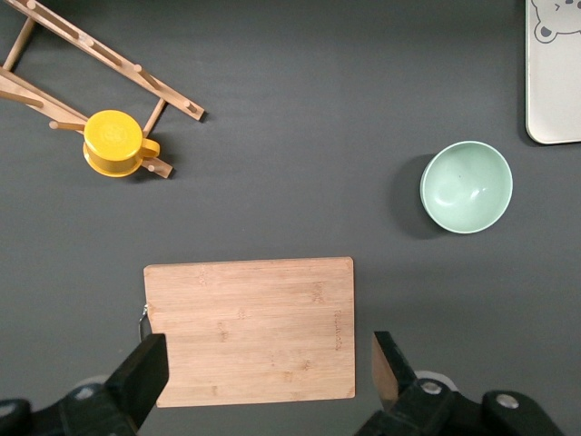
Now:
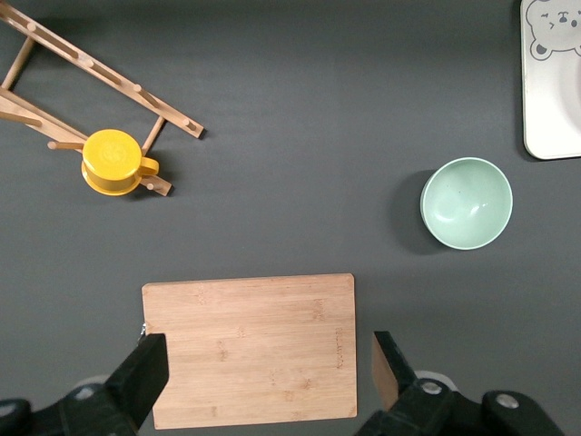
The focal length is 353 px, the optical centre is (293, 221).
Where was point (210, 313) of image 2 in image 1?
[210, 295]
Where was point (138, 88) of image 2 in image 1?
[138, 68]
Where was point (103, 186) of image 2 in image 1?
[104, 167]
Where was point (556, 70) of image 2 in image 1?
[561, 53]
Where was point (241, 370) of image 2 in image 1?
[241, 350]
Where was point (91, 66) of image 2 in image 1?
[91, 46]
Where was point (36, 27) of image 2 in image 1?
[36, 5]
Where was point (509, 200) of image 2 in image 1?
[509, 184]
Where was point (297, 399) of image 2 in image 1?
[296, 379]
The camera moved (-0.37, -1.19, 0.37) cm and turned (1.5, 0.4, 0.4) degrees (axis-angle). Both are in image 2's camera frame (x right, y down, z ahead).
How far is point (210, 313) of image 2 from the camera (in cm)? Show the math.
Same point in image 1: (210, 295)
Lens distortion: small
Without the rotation = (210, 295) rotated by (-1.5, -0.4, -0.4) degrees = (207, 305)
Disparity in y = 305 − 313 = -8 px, too small to triangulate
Estimated depth ≈ 55.3 cm
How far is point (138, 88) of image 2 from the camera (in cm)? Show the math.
Same point in image 1: (138, 68)
Lens distortion: small
Without the rotation = (138, 68) rotated by (-1.5, -0.4, -0.4) degrees = (136, 79)
Disparity in y = 79 − 88 = -9 px, too small to triangulate
Estimated depth ≈ 42.4 cm
